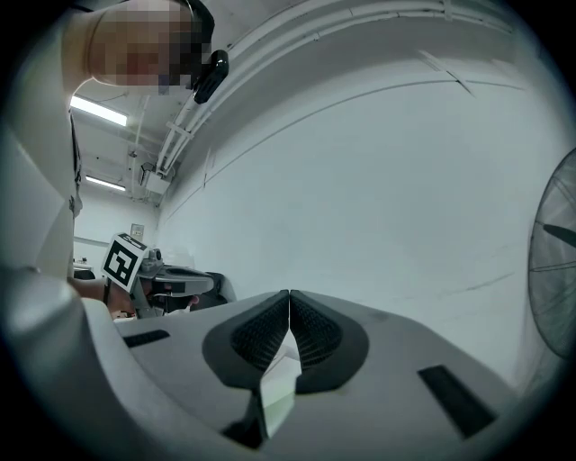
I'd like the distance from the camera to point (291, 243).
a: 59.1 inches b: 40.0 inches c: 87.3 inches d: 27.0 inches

d

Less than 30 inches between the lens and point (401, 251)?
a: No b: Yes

b

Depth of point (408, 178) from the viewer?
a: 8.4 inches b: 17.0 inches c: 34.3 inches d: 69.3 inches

b

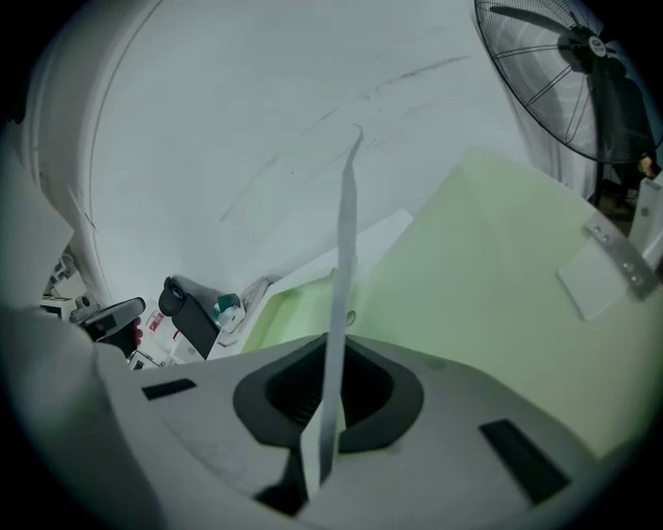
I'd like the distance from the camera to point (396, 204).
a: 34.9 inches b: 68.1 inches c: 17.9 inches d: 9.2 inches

c

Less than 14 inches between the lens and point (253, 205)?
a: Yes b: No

b

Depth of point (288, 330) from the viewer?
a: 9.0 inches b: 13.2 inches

b

